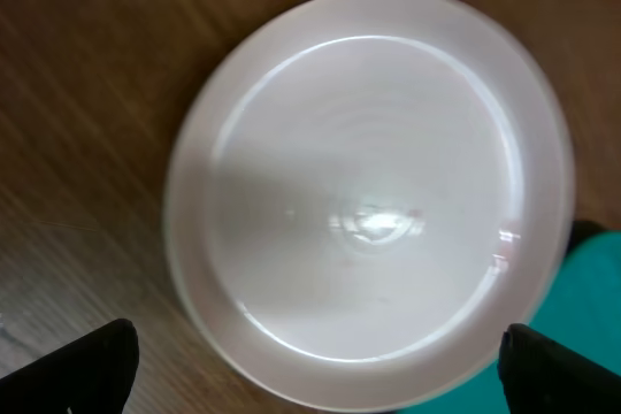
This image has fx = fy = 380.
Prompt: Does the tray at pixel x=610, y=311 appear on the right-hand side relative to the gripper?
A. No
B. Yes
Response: B

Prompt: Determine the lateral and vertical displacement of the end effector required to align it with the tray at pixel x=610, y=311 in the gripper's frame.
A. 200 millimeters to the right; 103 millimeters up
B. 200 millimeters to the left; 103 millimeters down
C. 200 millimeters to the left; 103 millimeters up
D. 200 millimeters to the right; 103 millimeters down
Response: D

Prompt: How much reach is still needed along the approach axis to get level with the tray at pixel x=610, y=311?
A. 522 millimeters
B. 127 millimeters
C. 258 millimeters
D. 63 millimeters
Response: B

